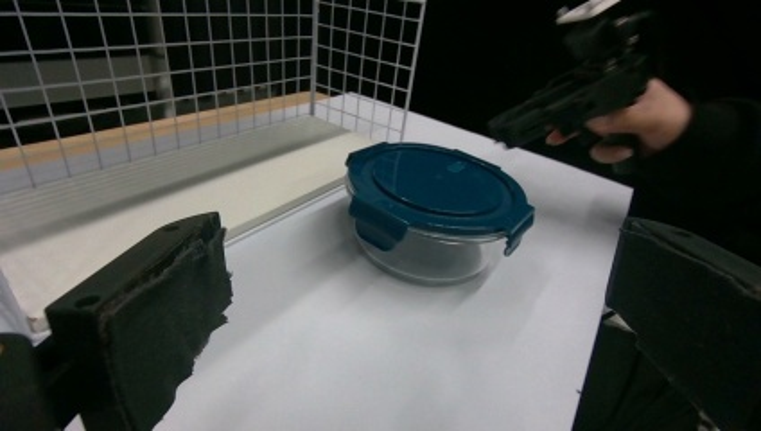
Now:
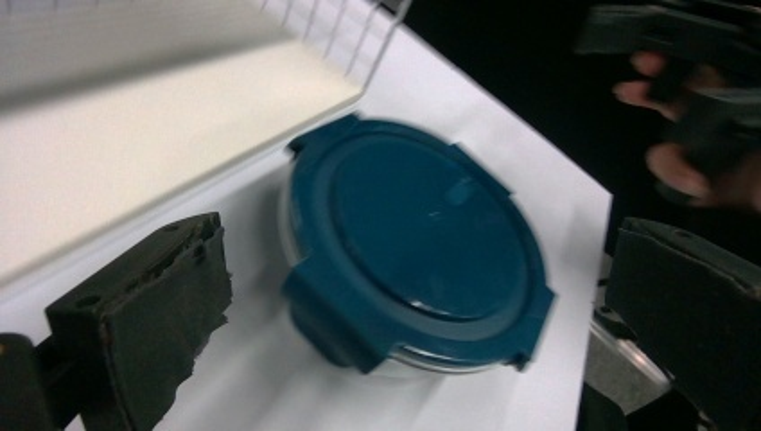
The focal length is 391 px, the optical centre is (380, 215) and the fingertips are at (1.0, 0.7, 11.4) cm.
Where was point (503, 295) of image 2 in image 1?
[490, 205]
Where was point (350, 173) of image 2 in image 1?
[383, 164]
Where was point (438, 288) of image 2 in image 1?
[443, 202]
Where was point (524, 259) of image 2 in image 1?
[508, 190]
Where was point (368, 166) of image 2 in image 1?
[394, 160]
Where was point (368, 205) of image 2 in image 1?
[395, 175]
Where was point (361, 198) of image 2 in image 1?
[390, 172]
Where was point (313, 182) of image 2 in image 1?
[361, 170]
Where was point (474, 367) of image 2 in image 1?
[474, 237]
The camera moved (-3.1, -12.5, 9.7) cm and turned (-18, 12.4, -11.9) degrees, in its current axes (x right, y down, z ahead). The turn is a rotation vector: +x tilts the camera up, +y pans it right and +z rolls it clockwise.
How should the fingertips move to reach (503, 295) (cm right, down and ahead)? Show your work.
In image 1: (490, 205)
Lens distortion: small
With the camera's turn undone = (490, 205) rotated by (18, -12.4, 11.9) degrees = (418, 95)
Parallax in y = 95 - 295 = -200 px
Pixels from centre = 95 - 215 = -120 px
Depth = (focal length × move down - pixels from centre × move ahead) / parallax = (391 × (-12.5) - (-120) × 9.7) / (-200) = (-4887.5 - (-1164)) / (-200) = -3723.5 / (-200) = 18.6 cm
Right of the camera = (x - centre x) × depth / focal length = (503 - 380) × 18.6 / 391 = 5.9 cm
Down from the camera = (y - centre y) × depth / focal length = (295 - 215) × 18.6 / 391 = 3.8 cm
Offset = (right, down, depth) - fingertips = (5.9, 3.8, 18.6) - (1.0, 0.7, 11.4) = (4.9, 3.1, 7.2) cm
Between the fingers? no
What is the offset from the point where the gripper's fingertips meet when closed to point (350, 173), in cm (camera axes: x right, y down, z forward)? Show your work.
In image 1: (383, 164)
Lens distortion: small
With the camera's turn undone = (383, 164) rotated by (18, -12.4, 11.9) degrees = (319, 20)
Parallax in y = 20 - 173 = -153 px
Pixels from centre = 20 - 215 = -195 px
Depth = (focal length × move down - pixels from centre × move ahead) / parallax = (391 × (-12.5) - (-195) × 9.7) / (-153) = (-4887.5 - (-1891.5)) / (-153) = -2996 / (-153) = 19.6 cm
Right of the camera = (x - centre x) × depth / focal length = (350 - 380) × 19.6 / 391 = -1.5 cm
Down from the camera = (y - centre y) × depth / focal length = (173 - 215) × 19.6 / 391 = -2.1 cm
Offset = (right, down, depth) - fingertips = (-1.5, -2.1, 19.6) - (1.0, 0.7, 11.4) = (-2.5, -2.8, 8.2) cm
Between the fingers? no
